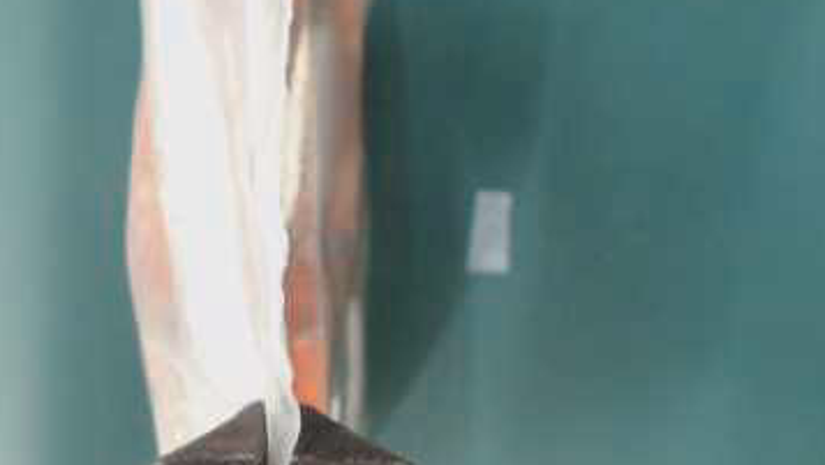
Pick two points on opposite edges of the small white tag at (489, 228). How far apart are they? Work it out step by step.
Actual span: about 1.9 cm
Edges: (488, 276), (491, 191)
Span in the image = sqrt((491 - 488)^2 + (276 - 191)^2) = 85 px
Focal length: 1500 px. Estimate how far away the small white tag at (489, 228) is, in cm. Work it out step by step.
Distance = focal length * actual span / span in the image = 1500 * 1.9 / 85 = 33.5 cm
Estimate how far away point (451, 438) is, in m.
0.355
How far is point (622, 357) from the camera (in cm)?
34.8
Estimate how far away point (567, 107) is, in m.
0.329
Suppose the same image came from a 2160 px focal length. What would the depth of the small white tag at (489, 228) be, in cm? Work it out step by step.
Distance = focal length * actual span / span in the image = 2160 * 1.9 / 85 = 48.3 cm
